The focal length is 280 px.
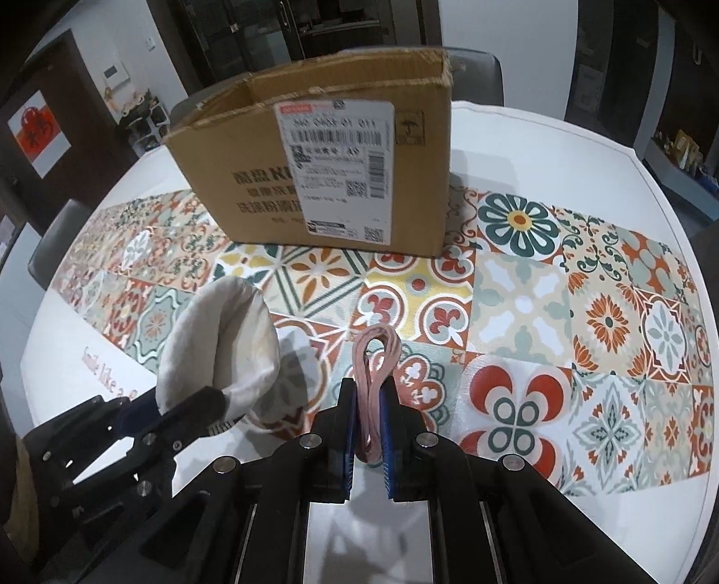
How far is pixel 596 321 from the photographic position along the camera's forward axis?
178mm

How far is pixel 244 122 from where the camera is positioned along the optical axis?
0.154 metres

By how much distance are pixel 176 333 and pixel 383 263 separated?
0.174 meters

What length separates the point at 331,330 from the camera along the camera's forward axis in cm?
21.9

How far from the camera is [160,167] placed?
55.2 cm

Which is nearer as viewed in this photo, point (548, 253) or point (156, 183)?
point (548, 253)

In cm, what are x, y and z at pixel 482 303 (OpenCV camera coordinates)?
(9.7, 0.8, 20.9)

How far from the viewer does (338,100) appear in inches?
5.19

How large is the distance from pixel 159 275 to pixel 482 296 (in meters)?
0.376

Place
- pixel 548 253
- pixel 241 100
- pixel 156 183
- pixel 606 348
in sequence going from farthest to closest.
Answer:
pixel 156 183 > pixel 241 100 > pixel 548 253 > pixel 606 348

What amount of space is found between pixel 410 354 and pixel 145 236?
0.457 meters

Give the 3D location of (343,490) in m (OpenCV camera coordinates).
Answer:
(-0.005, 0.052, 0.061)

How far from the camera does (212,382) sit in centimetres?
13.6

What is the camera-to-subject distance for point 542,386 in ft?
0.539

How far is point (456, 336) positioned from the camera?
199mm

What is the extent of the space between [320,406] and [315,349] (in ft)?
0.147

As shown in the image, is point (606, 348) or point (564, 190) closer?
point (606, 348)

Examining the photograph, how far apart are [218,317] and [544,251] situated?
26.9cm

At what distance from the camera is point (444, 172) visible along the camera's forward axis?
160 millimetres

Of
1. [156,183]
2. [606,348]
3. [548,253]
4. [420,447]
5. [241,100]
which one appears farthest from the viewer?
[156,183]

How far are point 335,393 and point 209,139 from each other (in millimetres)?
213

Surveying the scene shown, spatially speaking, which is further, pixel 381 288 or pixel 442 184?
pixel 381 288

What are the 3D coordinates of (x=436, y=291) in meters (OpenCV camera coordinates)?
(0.061, -0.001, 0.222)
